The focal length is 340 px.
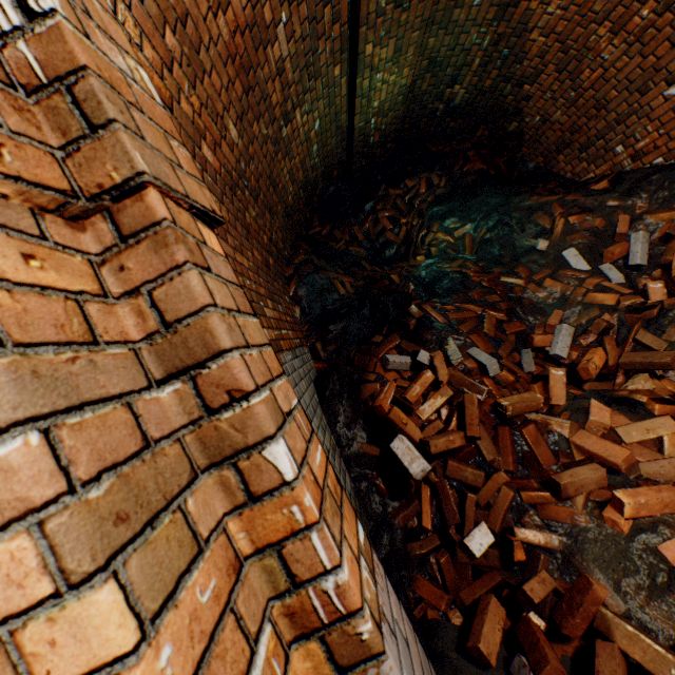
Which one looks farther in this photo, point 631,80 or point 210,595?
point 631,80

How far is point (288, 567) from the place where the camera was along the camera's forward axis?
0.65 m

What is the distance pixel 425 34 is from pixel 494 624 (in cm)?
526

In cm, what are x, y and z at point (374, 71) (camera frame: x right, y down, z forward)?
(42, -296, 375)

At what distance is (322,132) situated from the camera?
432 centimetres

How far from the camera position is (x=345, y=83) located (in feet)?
12.7

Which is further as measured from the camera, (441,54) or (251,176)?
(441,54)

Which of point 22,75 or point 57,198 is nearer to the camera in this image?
point 57,198

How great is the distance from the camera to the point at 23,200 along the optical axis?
20.8 inches

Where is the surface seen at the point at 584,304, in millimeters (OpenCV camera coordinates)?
(2393, -321, 3266)

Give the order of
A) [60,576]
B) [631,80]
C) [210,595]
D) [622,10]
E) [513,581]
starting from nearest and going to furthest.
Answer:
[60,576] < [210,595] < [513,581] < [622,10] < [631,80]

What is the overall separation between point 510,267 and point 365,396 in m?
2.39

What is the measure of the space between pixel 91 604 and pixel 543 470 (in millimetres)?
2546

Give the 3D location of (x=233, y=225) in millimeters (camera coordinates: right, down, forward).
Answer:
(-730, -790, 2373)

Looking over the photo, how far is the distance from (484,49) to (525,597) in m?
5.32

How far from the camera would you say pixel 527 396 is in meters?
2.42

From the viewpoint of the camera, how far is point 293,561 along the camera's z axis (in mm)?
654

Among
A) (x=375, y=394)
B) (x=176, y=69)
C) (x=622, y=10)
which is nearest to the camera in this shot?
(x=176, y=69)

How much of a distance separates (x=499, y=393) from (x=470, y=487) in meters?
0.76

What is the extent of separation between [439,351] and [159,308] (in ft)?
8.24

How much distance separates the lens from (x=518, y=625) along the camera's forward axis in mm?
1850

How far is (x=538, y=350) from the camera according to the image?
3.36m

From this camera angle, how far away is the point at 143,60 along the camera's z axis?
1355 millimetres
